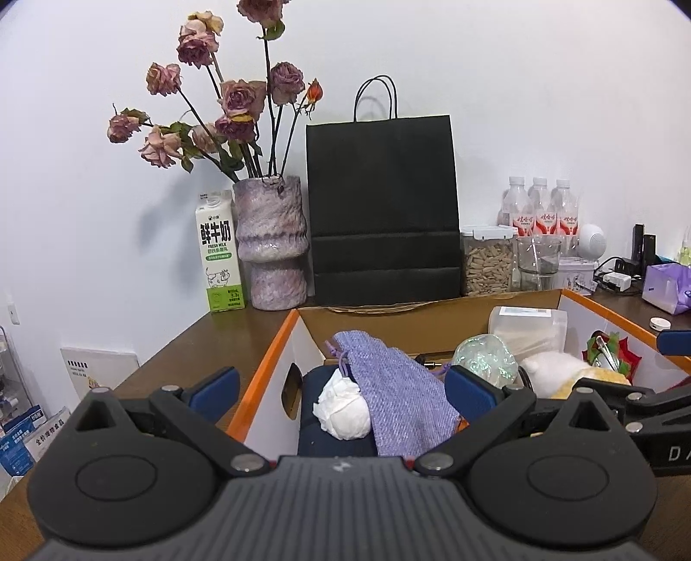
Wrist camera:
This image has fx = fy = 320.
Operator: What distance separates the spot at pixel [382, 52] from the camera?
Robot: Approximately 21.4 inches.
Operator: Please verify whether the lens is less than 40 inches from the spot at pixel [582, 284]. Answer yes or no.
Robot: Yes.
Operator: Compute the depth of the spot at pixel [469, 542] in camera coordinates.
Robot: Approximately 1.4 inches.
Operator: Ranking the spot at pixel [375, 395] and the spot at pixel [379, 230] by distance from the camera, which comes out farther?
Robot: The spot at pixel [379, 230].
